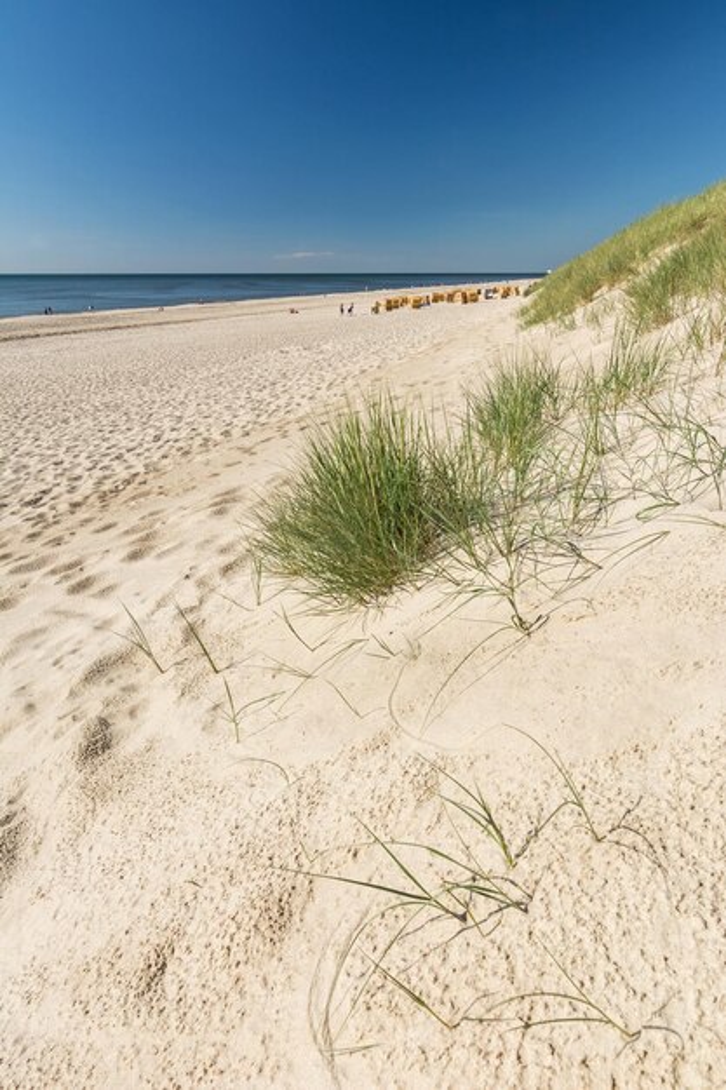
The estimate for the length of the small plant in sand seen at (140, 641) is 0.30 metres.
The clump of beach grass seen at (356, 507) and the small plant in sand seen at (140, 641) are 0.99 metres apart.
